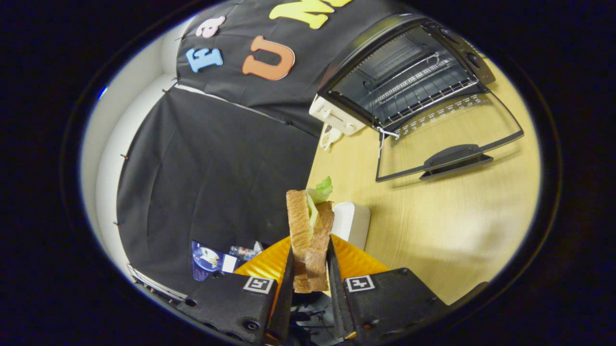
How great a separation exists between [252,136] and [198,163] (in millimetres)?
436

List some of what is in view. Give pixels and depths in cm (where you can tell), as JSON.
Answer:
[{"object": "orange plate", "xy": [359, 259], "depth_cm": 9.4}, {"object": "handle", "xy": [455, 158]}, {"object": "wooden table", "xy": [447, 211]}, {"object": "small bottle", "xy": [243, 252], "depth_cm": 87.3}, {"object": "black toaster oven", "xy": [409, 72]}, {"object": "white appliance", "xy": [334, 116], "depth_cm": 38.6}]

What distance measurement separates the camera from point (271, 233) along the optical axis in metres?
1.10

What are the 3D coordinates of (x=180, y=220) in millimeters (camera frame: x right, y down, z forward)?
(-943, 342, 800)

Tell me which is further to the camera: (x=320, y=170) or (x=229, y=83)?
(x=229, y=83)

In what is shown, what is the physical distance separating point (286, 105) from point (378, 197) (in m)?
0.82

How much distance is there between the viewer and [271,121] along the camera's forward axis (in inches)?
38.23

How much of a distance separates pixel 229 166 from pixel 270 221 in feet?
1.74

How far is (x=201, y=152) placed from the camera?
0.87m

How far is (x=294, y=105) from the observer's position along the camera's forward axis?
0.82m

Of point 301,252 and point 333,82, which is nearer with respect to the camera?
point 301,252

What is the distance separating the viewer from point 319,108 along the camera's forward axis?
376 millimetres

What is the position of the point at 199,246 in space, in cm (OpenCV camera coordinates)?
(-60.6, 41.6, 61.8)

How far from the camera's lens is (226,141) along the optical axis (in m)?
0.92

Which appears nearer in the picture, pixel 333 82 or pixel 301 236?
pixel 301 236

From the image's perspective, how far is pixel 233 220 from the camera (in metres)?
0.98

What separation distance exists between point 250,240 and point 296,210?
1132 millimetres

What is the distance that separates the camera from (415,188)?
0.22 meters
